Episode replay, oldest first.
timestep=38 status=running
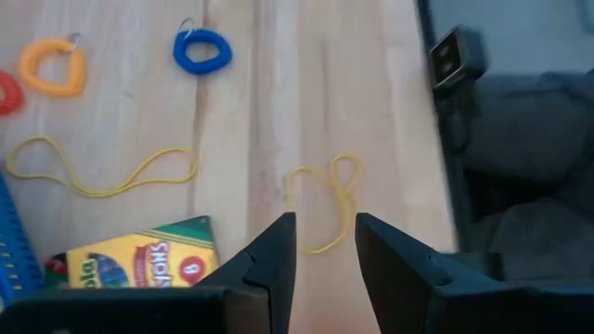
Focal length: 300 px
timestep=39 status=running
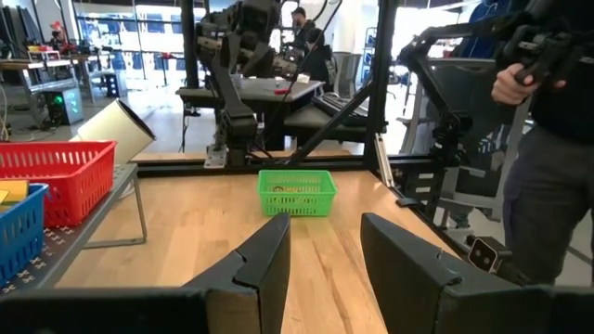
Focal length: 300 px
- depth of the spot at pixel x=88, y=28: 4045 mm
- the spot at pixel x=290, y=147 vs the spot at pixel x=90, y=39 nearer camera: the spot at pixel x=290, y=147
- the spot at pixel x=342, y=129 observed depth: 992 mm
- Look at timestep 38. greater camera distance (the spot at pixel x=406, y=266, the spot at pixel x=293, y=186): the spot at pixel x=293, y=186
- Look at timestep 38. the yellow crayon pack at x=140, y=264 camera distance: 204 mm
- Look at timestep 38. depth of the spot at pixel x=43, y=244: 208 mm
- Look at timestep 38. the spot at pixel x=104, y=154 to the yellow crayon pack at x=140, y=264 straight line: 94 mm
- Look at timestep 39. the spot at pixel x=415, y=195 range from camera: 876 mm
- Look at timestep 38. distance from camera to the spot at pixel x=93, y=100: 245 mm
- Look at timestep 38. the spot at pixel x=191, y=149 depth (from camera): 246 mm
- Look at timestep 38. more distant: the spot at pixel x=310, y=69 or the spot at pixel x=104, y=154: the spot at pixel x=310, y=69
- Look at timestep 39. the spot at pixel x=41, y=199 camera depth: 252 mm
